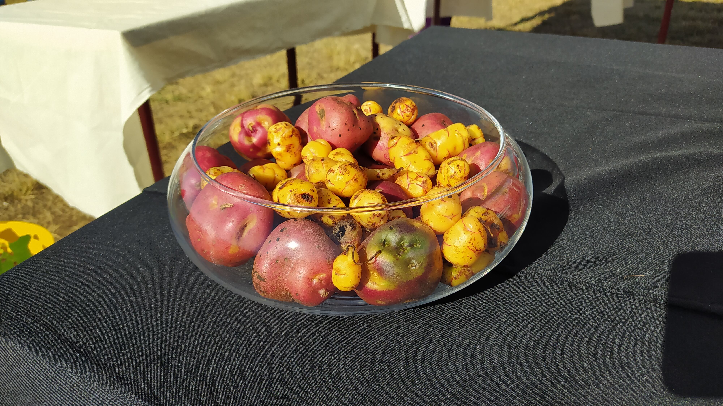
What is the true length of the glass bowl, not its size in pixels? ~11.4 inches
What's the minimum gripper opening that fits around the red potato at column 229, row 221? ~3.0 inches
